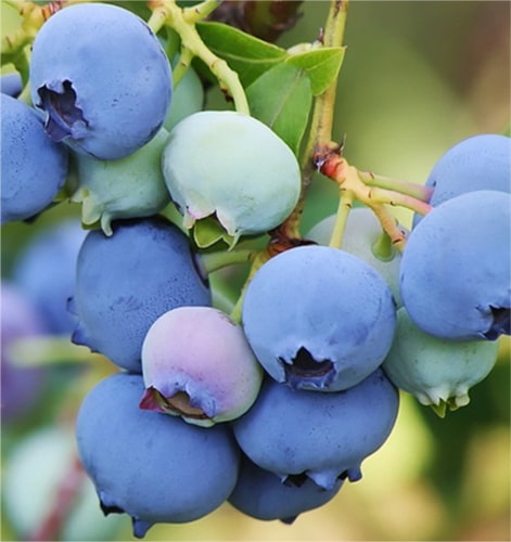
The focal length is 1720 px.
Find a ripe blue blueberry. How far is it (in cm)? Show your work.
Position in the image: (317, 429)
Endpoints: (239, 442), (395, 414)
Span in the image = √((395 − 239)² + (442 − 414)²) = 158 px
Physical span ≈ 1.5 cm
Depth = focal length × physical span / span in the image = 1720 × 1.5 / 158 = 16.3 cm
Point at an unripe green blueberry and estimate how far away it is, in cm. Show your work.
Position in the image: (230, 172)
Endpoints: (168, 139), (294, 206)
Span in the image = √((294 − 168)² + (206 − 139)²) = 143 px
Physical span ≈ 1.3 cm
Depth = focal length × physical span / span in the image = 1720 × 1.3 / 143 = 15.6 cm
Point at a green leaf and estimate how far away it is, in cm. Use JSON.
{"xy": [282, 102], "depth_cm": 17.4}
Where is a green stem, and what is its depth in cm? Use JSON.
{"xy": [397, 185], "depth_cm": 16.8}
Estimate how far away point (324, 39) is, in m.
0.18
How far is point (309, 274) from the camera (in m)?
0.15
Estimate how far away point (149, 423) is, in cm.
17.1
